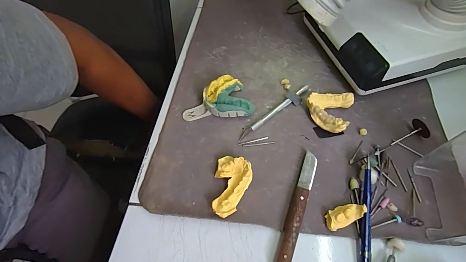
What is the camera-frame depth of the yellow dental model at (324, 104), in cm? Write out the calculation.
Edge pixels: (306, 102), (354, 102)
Physical span parallel to the image plane ≈ 6.7 cm
Apparent span = 354 − 306 = 48 px
Focal length ≈ 250 px
Distance from the camera = focal length × physical span ÷ apparent span = 250 × 6.7 ÷ 48 = 34.9 cm
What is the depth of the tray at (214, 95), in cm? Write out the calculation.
Edge pixels: (182, 114), (254, 108)
Physical span parallel to the image plane ≈ 10.4 cm
Apparent span = √((254 − 182)² + (114 − 108)²) = 72 px
Distance from the camera = focal length × physical span ÷ apparent span = 250 × 10.4 ÷ 72 = 36.1 cm
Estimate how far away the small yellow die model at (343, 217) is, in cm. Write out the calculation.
Edge pixels: (325, 223), (366, 207)
Physical span parallel to the image plane ≈ 4.9 cm
Apparent span = √((366 − 325)² + (223 − 207)²) = 44 px
Distance from the camera = focal length × physical span ÷ apparent span = 250 × 4.9 ÷ 44 = 27.8 cm
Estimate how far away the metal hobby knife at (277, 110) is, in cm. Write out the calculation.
Edge pixels: (240, 135), (308, 89)
Physical span parallel to the image plane ≈ 11.8 cm
Apparent span = √((308 − 240)² + (135 − 89)²) = 82 px
Distance from the camera = focal length × physical span ÷ apparent span = 250 × 11.8 ÷ 82 = 36.0 cm
